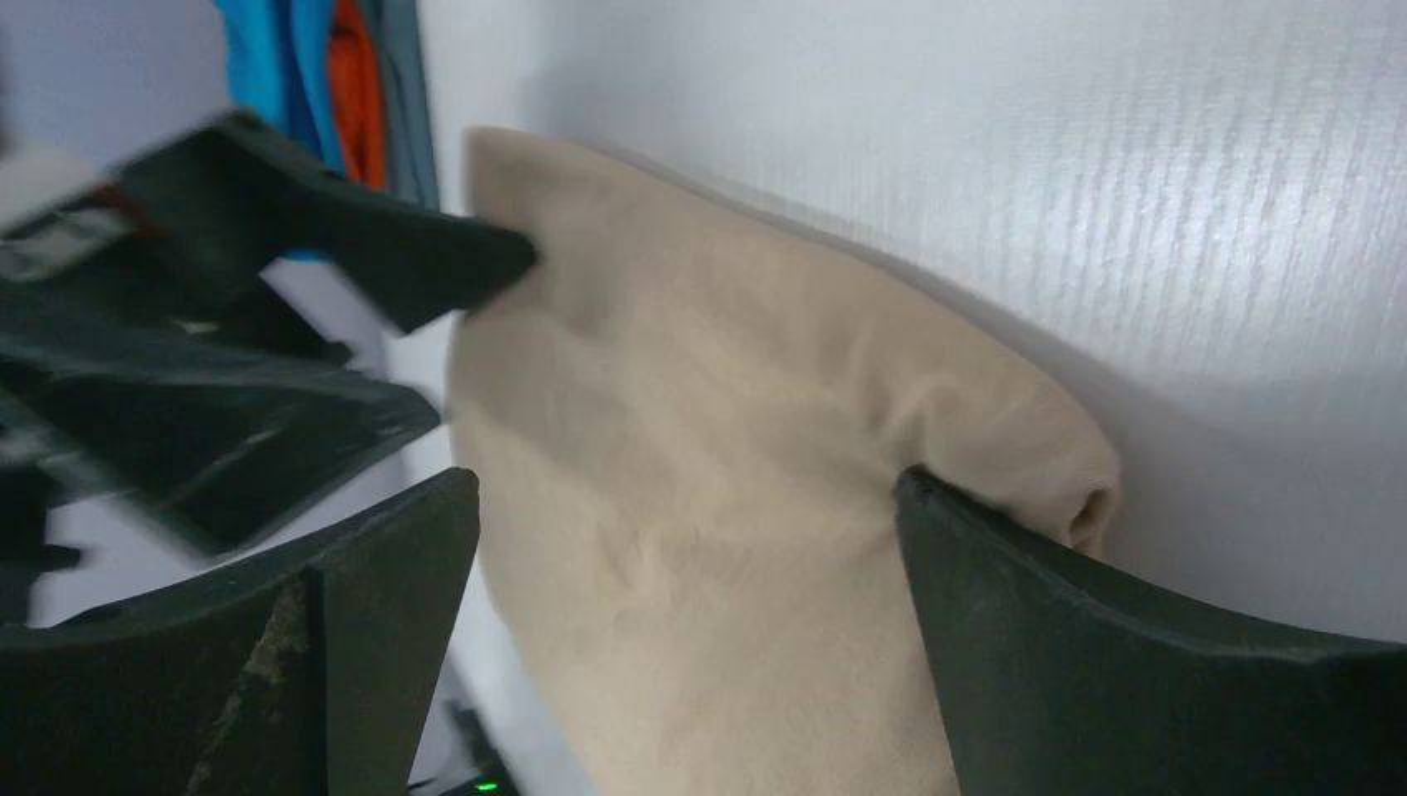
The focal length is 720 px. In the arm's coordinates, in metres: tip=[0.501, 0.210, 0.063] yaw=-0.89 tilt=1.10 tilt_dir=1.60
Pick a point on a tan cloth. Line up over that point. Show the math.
Tan cloth: at (710, 380)
Going straight down, the gripper lands at: (803, 455)
Error right in the picture: about -0.035 m
Error up in the picture: about 0.011 m
Picture right, in the arm's axes = (cos(yaw), sin(yaw)) = (cos(-0.89), sin(-0.89)) = (0.629, -0.777)
Picture up, in the arm's axes = (-sin(yaw), cos(yaw)) = (0.777, 0.629)
Move = error right * picture right + error up * picture up = -0.035 * (0.629, -0.777) + 0.011 * (0.777, 0.629) = (-0.013, 0.034) m
Target = tip + move = (0.501, 0.210) + (-0.013, 0.034) = (0.488, 0.244) m
Length of the move = sqrt((-0.013)^2 + 0.034^2) = 0.036 m
Lined up to begin with (within 0.02 m)? 0.036 >= 0.02, so no
